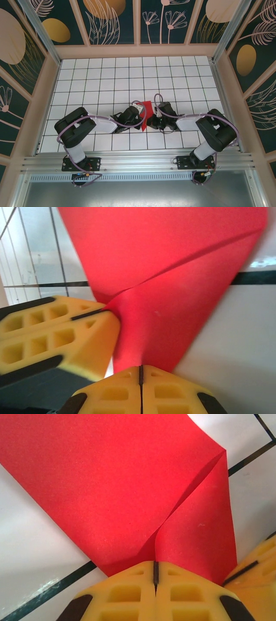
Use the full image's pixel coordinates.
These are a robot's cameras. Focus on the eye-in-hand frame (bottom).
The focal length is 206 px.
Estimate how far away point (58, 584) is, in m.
0.086
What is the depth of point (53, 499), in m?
0.092
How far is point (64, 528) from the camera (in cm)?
9.1
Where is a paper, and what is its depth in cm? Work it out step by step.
Location: (107, 470)
Edges: (14, 478), (228, 478)
Apparent span = 228 − 14 = 214 px
Real span ≈ 11.1 cm
Distance = focal length × real span ÷ apparent span = 206 × 11.1 ÷ 214 = 10.7 cm
